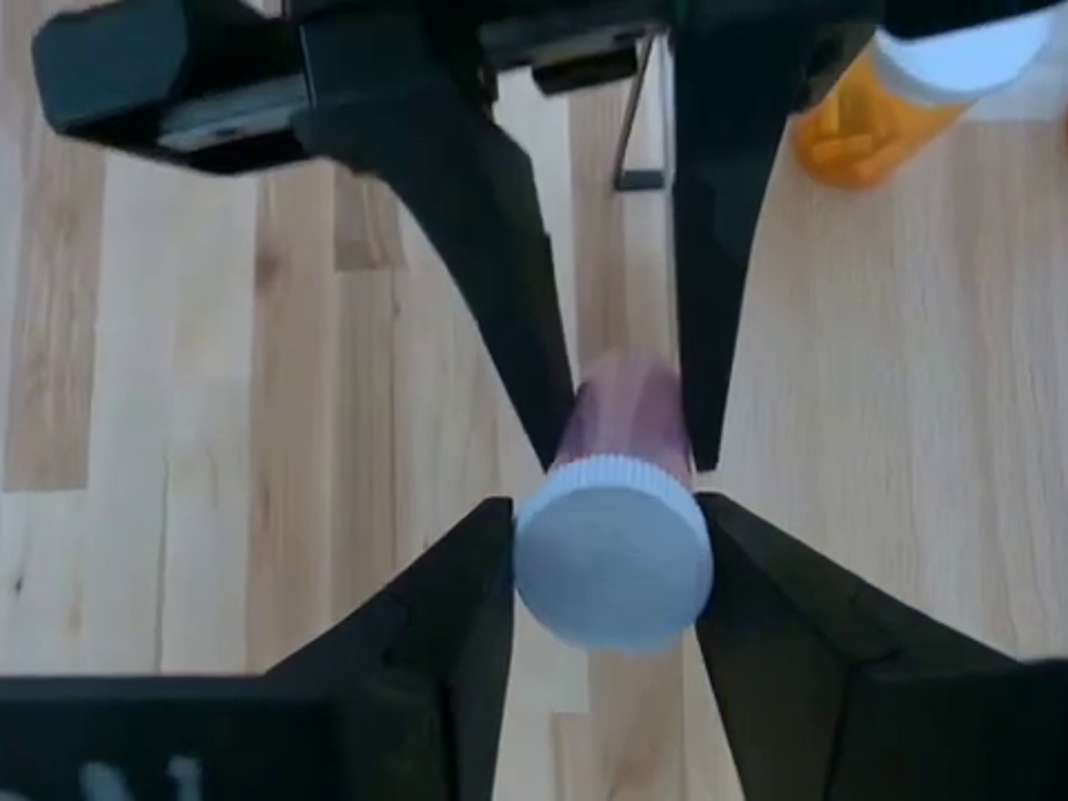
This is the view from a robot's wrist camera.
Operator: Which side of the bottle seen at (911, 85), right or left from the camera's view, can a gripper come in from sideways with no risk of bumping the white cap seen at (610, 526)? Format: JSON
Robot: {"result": "right"}
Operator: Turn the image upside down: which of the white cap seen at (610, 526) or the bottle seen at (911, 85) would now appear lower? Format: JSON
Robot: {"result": "the bottle"}
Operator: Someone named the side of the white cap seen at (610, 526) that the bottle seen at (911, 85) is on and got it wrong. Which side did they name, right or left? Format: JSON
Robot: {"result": "left"}
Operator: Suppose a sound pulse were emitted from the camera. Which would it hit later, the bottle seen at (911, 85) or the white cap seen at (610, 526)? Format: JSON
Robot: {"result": "the bottle"}
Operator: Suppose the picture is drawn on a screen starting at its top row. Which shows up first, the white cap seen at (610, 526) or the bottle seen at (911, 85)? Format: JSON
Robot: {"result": "the bottle"}
